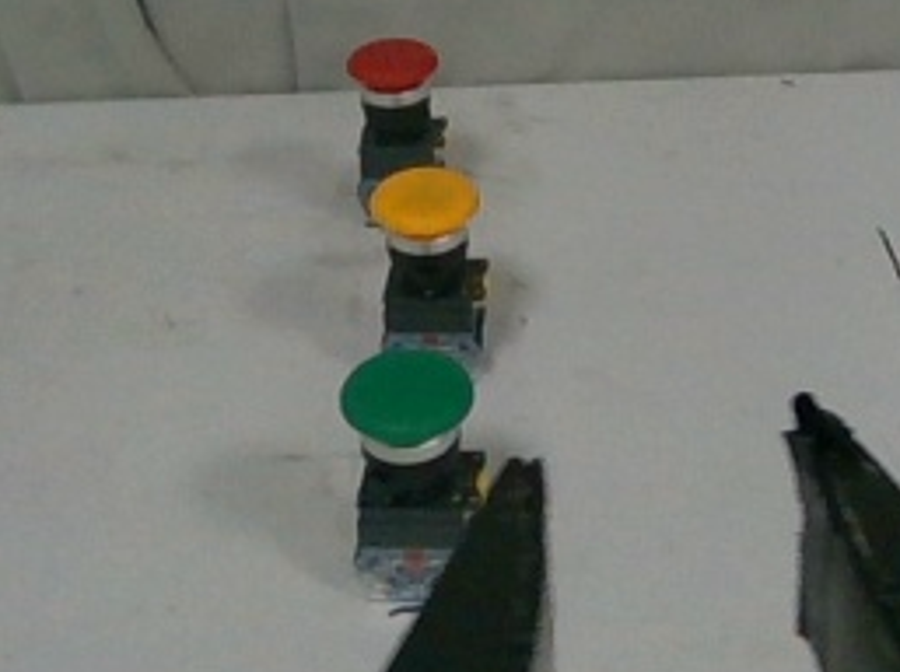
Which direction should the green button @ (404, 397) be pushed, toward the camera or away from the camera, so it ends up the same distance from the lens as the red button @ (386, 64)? Away from the camera
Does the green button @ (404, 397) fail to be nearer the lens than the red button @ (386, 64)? No
